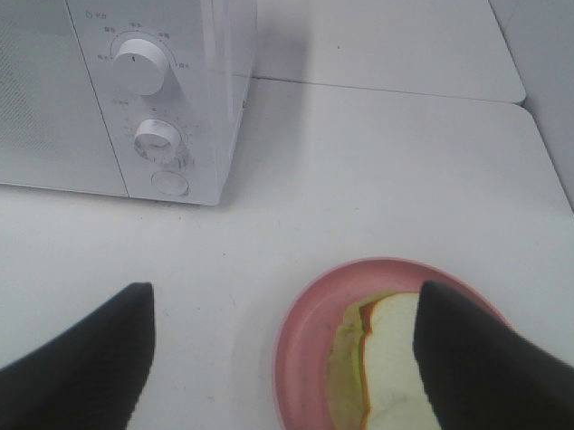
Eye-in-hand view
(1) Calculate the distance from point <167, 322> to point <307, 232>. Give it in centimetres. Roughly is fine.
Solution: Roughly 16 centimetres.
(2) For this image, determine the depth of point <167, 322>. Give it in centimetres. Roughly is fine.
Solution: 40 centimetres or so.
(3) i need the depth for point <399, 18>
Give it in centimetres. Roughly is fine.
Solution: I'd estimate 75 centimetres.
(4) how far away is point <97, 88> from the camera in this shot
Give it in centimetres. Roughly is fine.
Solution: Approximately 36 centimetres.
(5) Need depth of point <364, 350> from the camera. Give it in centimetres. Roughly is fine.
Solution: The depth is 35 centimetres.
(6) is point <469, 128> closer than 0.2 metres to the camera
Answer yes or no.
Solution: No.
